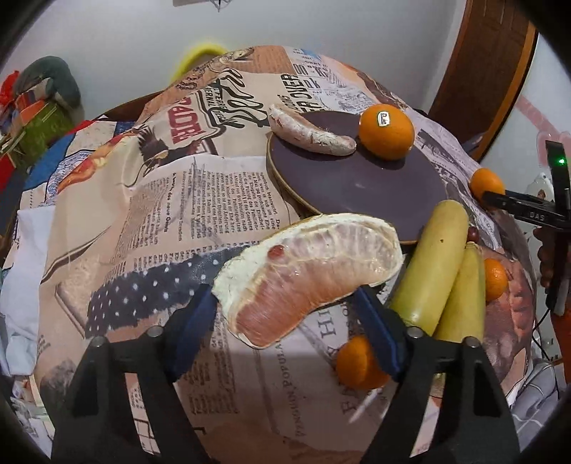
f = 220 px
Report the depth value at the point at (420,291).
103 millimeters
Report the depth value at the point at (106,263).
136 millimeters
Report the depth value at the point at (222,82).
309 millimeters
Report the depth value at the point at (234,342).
105 millimeters
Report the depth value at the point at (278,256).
116 millimeters
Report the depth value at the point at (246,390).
90 millimeters
